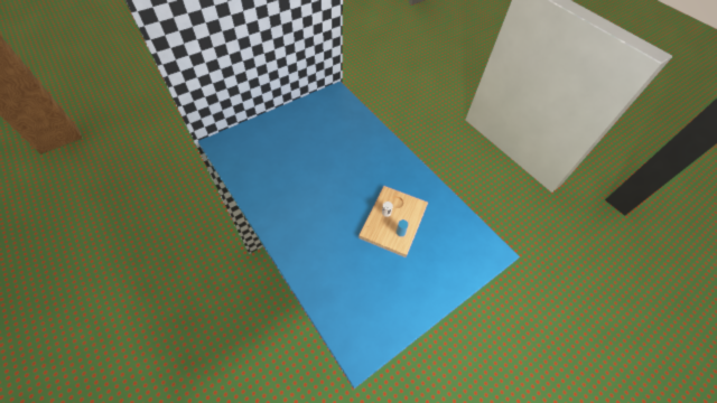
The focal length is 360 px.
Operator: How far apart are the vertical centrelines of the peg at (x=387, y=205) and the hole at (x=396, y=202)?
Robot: 5.2 cm
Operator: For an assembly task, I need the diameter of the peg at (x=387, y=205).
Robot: 3.0 cm
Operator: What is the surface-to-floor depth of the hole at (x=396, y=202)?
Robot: 1.0 cm
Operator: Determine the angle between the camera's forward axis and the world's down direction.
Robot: 34 degrees
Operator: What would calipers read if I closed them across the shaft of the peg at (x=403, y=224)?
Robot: 3.0 cm
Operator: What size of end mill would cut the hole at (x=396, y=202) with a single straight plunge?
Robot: 4.8 cm
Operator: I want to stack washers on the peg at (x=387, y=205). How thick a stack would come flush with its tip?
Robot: 4.0 cm
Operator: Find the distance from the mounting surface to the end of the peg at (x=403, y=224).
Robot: 5.2 cm
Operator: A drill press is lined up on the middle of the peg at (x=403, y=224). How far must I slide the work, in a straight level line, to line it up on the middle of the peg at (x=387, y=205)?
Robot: 8.1 cm
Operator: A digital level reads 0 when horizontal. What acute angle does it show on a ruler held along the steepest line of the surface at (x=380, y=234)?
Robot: 0 degrees
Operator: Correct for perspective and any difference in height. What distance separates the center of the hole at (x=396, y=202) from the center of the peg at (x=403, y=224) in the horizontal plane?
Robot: 11.1 cm
